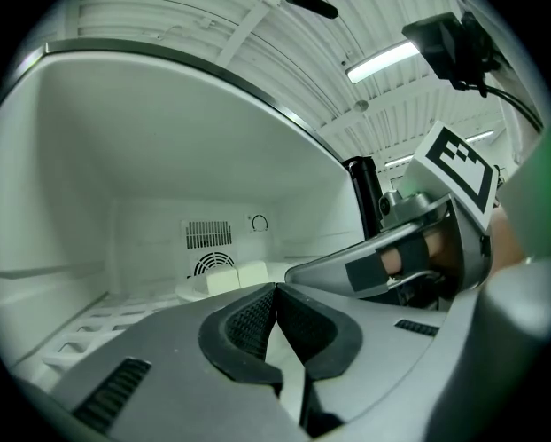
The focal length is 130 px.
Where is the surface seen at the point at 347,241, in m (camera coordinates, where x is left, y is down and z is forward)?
(-0.140, 0.041, 0.240)

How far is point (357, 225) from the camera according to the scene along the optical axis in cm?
22.9

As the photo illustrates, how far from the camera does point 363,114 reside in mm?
1658

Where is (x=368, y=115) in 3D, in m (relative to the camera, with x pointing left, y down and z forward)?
(-1.599, -1.807, 1.658)

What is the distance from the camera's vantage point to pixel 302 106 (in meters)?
1.783

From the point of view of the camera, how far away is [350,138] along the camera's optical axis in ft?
8.681

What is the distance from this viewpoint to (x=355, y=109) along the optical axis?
1408mm

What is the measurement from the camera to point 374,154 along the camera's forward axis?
10.592ft

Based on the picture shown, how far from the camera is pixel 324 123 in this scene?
2.189 meters

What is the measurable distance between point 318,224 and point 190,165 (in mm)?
256

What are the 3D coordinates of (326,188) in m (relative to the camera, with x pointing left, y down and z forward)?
(-0.108, -0.068, 0.268)

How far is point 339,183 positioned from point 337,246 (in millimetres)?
127

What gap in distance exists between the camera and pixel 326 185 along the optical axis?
267 mm

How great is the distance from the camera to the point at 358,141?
107.49 inches

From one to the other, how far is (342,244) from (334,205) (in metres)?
0.080
